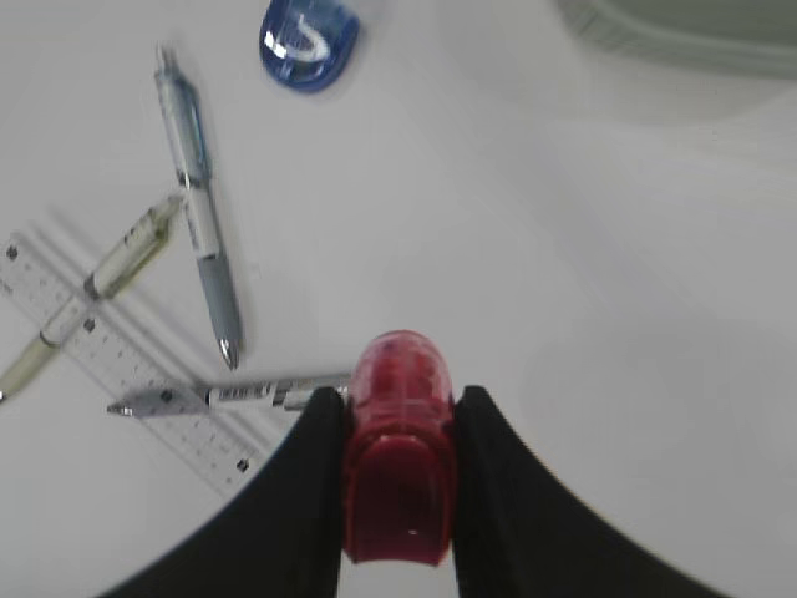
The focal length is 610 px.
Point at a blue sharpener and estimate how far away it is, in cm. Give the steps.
Location: (309, 41)
Endpoints: (259, 46), (354, 46)
Size in the image = 354 - 259 = 95 px
True size ≈ 4.0 cm
Distance from the camera = focal length * true size / size in the image = 610 * 4.0 / 95 = 25.7 cm
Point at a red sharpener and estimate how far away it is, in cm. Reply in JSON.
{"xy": [396, 500], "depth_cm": 9.7}
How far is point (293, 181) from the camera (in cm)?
28.8
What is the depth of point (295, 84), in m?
0.266
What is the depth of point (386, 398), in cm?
10.1
